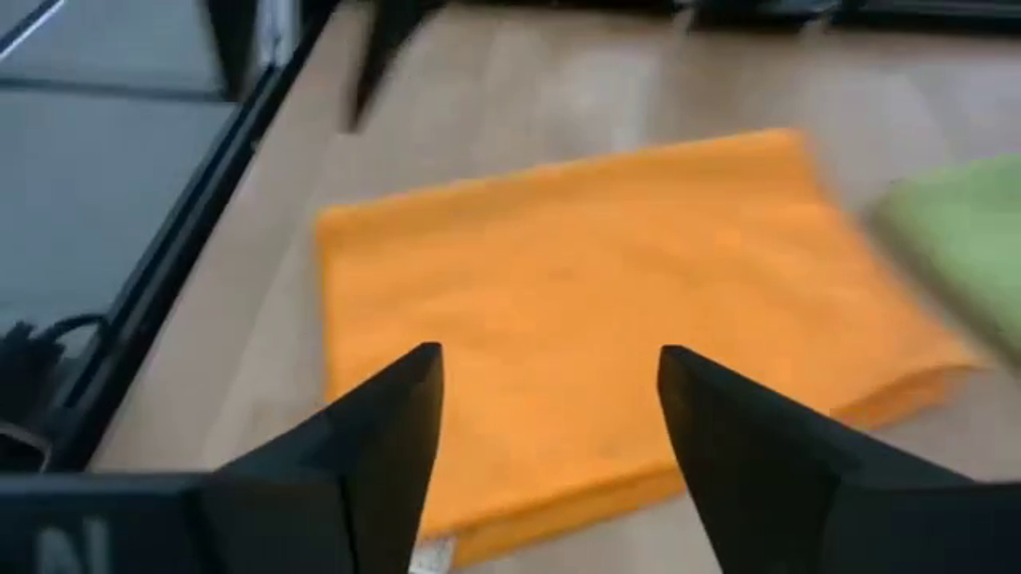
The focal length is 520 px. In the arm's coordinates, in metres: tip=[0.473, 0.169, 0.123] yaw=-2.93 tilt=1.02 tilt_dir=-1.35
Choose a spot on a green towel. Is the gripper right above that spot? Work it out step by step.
Green towel: pixel (948, 214)
Going straight down, the gripper lands at: (539, 526)
Offset right in the picture ~ 0.240 m
Offset up in the picture ~ 0.162 m
Picture right, in the arm's axes = (cos(yaw), sin(yaw)) = (cos(-2.93), sin(-2.93)) = (-0.978, -0.210)
Picture up, in the arm's axes = (-sin(yaw), cos(yaw)) = (0.210, -0.978)
Move = offset right * picture right + offset up * picture up = 0.240 * (-0.978, -0.210) + 0.162 * (0.210, -0.978) = (-0.201, -0.209) m
New position = tip + move = (0.473, 0.169) + (-0.201, -0.209) = (0.272, -0.040) m
Distance to move = sqrt((-0.201)**2 + (-0.209)**2) = 0.290 m
Lined up (within 0.02 m)? 0.290 >= 0.02, so no
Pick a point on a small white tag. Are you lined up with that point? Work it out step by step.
Small white tag: pixel (434, 552)
Going straight down, the gripper lands at: (539, 526)
Offset right in the picture ~ -0.041 m
Offset up in the picture ~ -0.011 m
Picture right, in the arm's axes = (cos(yaw), sin(yaw)) = (cos(-2.93), sin(-2.93)) = (-0.978, -0.210)
Picture up, in the arm's axes = (-sin(yaw), cos(yaw)) = (0.210, -0.978)
Move = offset right * picture right + offset up * picture up = -0.041 * (-0.978, -0.210) + (-0.011) * (0.210, -0.978) = (0.038, 0.019) m
New position = tip + move = (0.473, 0.169) + (0.038, 0.019) = (0.511, 0.188) m
Distance to move = sqrt(0.038**2 + 0.019**2) = 0.042 m
Lined up (within 0.02 m)? 0.042 >= 0.02, so no
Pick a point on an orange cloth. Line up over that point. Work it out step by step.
Orange cloth: pixel (554, 268)
Going straight down, the gripper lands at: (539, 526)
Offset right in the picture ~ 0.012 m
Offset up in the picture ~ 0.133 m
Picture right, in the arm's axes = (cos(yaw), sin(yaw)) = (cos(-2.93), sin(-2.93)) = (-0.978, -0.210)
Picture up, in the arm's axes = (-sin(yaw), cos(yaw)) = (0.210, -0.978)
Move = offset right * picture right + offset up * picture up = 0.012 * (-0.978, -0.210) + 0.133 * (0.210, -0.978) = (0.016, -0.133) m
New position = tip + move = (0.473, 0.169) + (0.016, -0.133) = (0.489, 0.036) m
Distance to move = sqrt(0.016**2 + (-0.133)**2) = 0.134 m
Lined up before moving (within 0.02 m)? 0.134 >= 0.02, so no
